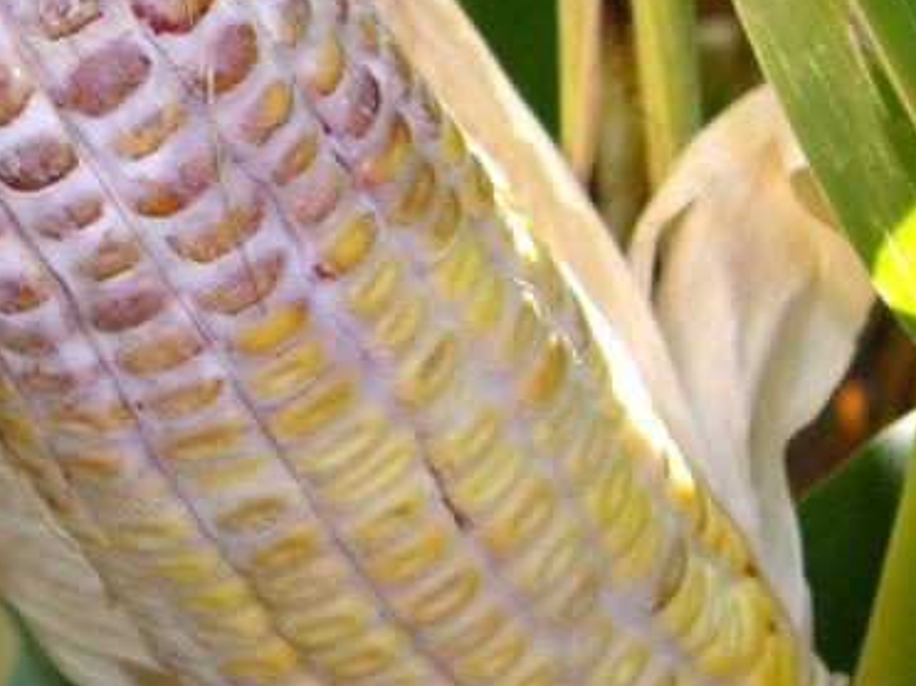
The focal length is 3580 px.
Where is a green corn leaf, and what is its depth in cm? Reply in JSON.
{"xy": [853, 539], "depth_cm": 35.5}
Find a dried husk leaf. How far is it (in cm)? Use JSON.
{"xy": [754, 309], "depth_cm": 32.8}
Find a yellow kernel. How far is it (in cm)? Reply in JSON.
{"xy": [344, 445], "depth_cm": 27.9}
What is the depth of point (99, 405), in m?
0.274
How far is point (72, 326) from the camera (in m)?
0.271
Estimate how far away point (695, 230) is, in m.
0.328
